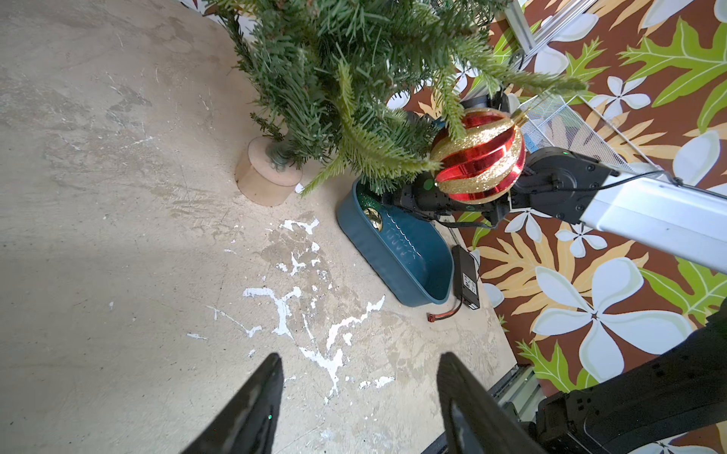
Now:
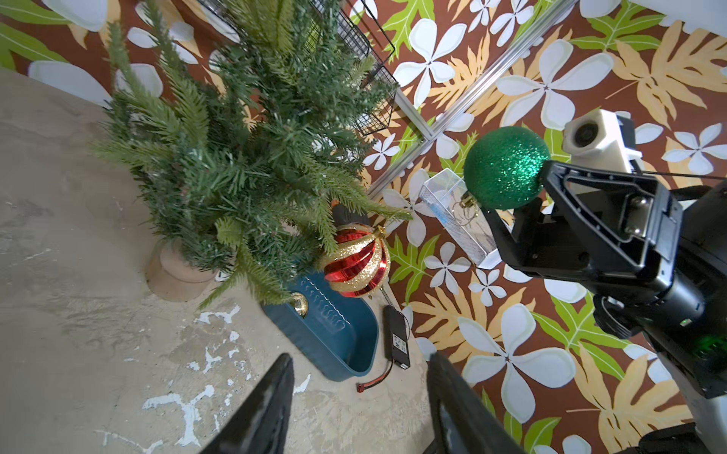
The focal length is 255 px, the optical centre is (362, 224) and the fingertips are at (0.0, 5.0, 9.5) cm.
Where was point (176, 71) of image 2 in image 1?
out of view
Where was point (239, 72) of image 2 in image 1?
out of view
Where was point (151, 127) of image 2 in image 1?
out of view
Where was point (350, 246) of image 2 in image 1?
[481, 132]
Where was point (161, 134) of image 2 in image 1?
out of view
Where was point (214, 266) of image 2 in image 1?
[314, 150]
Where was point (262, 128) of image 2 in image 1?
out of view
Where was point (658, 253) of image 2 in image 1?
out of view
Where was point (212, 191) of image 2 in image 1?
[327, 32]
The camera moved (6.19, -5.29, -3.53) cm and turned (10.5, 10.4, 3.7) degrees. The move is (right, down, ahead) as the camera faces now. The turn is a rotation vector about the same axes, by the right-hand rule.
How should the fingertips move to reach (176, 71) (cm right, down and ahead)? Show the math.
In image 1: out of view, so can't triangulate
Estimated depth ≈ 21.5 cm
Right of the camera ≈ -15.7 cm
Down from the camera ≈ -12.2 cm
From the fingertips = (right, down, depth) − fingertips = (-15.7, -12.2, 21.5) − (0.0, 5.0, 9.5) = (-15.7, -17.2, 12.0) cm
Between the fingers? no
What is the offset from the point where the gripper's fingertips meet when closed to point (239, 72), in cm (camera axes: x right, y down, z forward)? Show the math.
In image 1: out of view, so can't triangulate
Estimated depth ≈ 19.7 cm
Right of the camera ≈ -9.5 cm
Down from the camera ≈ -11.1 cm
From the fingertips = (right, down, depth) − fingertips = (-9.5, -11.1, 19.7) − (0.0, 5.0, 9.5) = (-9.5, -16.1, 10.2) cm
Between the fingers? no
